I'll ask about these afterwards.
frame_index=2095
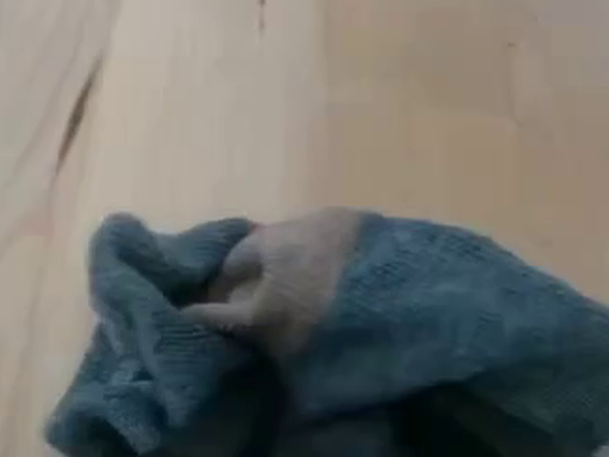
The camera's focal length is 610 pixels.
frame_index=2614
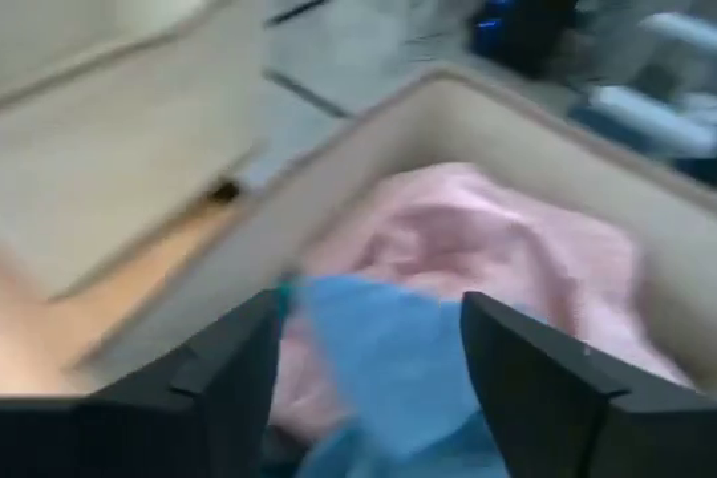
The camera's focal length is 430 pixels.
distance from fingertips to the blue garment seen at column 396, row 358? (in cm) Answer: 11.0 cm
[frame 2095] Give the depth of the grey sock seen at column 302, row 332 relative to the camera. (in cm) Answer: 9.9 cm
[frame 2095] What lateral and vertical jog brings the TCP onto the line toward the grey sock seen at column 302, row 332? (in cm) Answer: left: 0.7 cm; up: 1.6 cm
